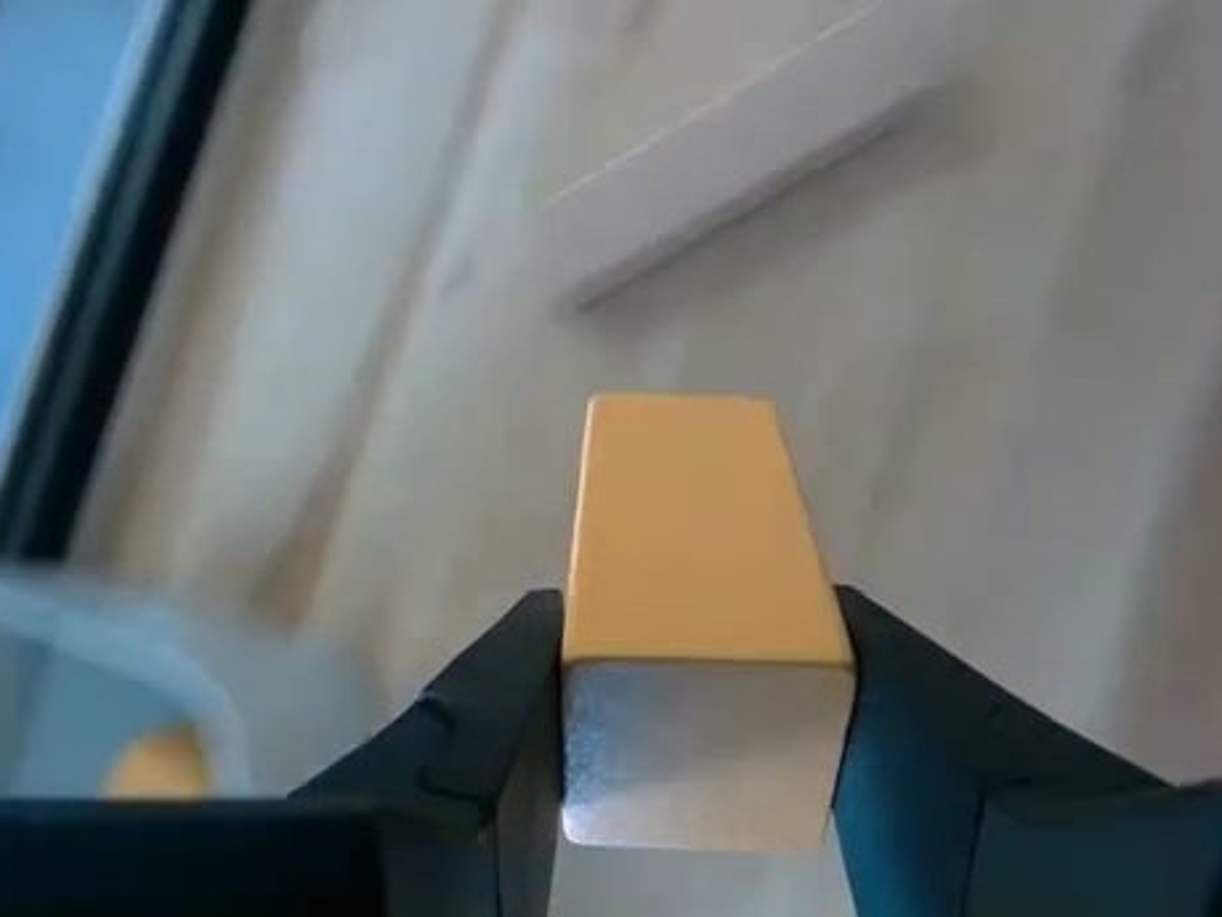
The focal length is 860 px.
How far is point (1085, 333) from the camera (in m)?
0.229
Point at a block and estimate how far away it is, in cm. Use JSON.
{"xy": [707, 663], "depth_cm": 8.6}
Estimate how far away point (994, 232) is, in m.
0.236
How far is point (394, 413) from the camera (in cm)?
27.4
